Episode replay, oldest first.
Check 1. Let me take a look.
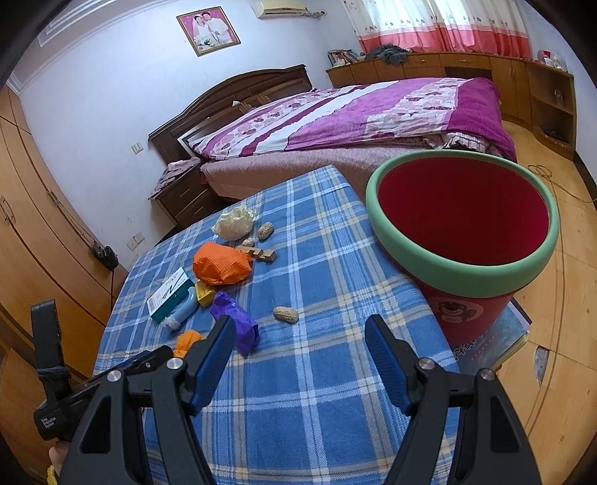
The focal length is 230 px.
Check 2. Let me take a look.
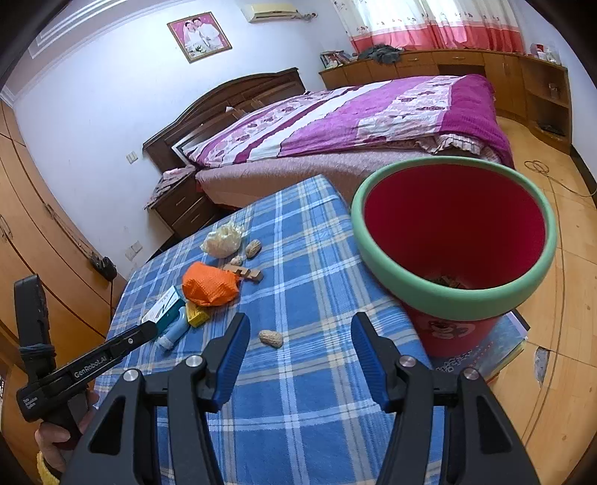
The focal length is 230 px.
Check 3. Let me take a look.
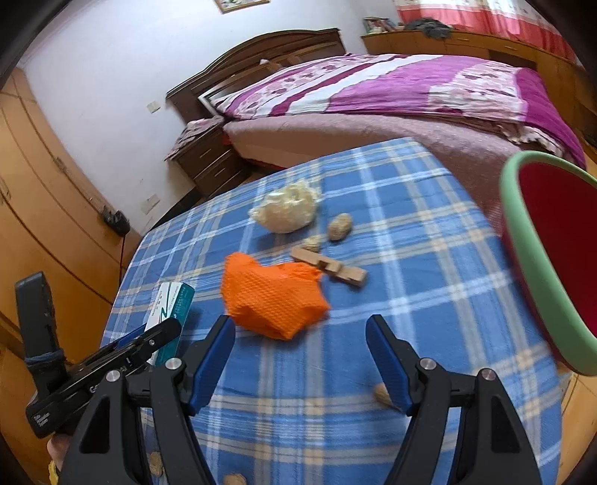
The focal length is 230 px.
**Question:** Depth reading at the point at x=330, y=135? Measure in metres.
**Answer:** About 0.75 m

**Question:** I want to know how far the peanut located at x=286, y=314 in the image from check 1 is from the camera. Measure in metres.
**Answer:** About 0.22 m

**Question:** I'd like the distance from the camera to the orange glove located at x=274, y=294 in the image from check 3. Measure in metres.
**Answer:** About 0.16 m

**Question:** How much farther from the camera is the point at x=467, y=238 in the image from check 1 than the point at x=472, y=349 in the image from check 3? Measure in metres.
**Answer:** 0.22 m

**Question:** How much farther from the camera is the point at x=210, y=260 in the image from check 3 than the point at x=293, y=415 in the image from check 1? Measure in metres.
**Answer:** 0.12 m

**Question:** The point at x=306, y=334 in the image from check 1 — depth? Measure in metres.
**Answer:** About 0.21 m

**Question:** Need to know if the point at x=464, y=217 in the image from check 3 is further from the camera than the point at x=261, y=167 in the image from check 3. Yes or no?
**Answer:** No

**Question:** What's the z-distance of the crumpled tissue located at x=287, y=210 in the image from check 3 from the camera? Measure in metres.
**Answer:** About 0.22 m

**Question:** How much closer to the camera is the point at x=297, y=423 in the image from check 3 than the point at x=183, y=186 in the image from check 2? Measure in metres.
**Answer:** 1.47 m

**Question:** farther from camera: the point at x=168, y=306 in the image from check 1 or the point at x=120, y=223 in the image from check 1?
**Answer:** The point at x=120, y=223 in the image from check 1

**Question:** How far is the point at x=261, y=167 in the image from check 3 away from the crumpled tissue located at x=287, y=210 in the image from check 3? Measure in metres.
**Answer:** About 1.48 m

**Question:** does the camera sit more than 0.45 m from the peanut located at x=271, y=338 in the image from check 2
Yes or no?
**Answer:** No

